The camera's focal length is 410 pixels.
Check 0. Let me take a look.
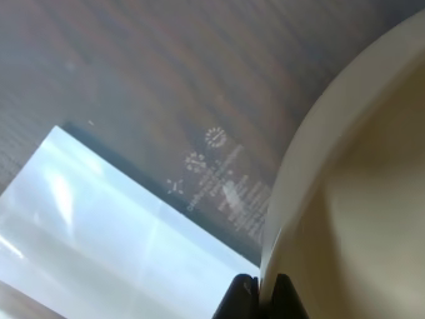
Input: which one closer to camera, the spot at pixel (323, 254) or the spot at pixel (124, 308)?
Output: The spot at pixel (323, 254).
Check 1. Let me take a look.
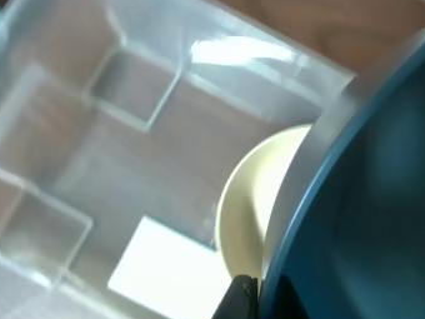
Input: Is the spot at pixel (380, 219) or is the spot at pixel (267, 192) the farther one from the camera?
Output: The spot at pixel (267, 192).
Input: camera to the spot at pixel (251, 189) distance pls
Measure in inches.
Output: 14.0 in.
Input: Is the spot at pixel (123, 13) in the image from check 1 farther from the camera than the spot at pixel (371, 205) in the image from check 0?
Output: Yes.
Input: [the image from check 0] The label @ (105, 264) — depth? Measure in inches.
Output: 7.7 in.
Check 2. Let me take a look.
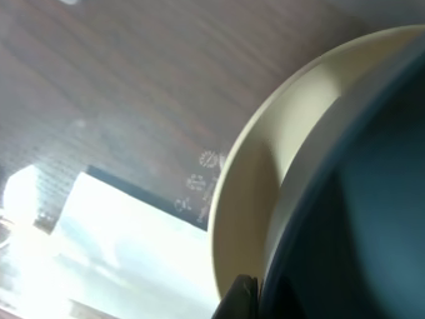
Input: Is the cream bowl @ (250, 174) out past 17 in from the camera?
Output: No.
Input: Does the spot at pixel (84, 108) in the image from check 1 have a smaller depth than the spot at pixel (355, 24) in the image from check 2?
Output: No.
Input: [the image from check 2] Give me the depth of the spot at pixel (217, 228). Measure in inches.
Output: 7.5 in.
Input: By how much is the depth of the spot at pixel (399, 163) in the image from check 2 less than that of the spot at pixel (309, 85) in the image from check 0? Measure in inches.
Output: 2.1 in.
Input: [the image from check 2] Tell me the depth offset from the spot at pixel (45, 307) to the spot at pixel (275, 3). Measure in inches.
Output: -1.6 in.
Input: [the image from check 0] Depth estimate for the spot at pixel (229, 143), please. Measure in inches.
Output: 7.4 in.
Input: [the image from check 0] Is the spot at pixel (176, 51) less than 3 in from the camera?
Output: No.
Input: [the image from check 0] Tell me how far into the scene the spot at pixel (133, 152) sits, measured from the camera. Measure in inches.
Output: 7.4 in.
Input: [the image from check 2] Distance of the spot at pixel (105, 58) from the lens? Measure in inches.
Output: 8.6 in.
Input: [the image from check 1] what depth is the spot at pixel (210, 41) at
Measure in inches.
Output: 13.4 in.
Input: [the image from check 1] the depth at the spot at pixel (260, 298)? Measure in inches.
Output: 3.0 in.
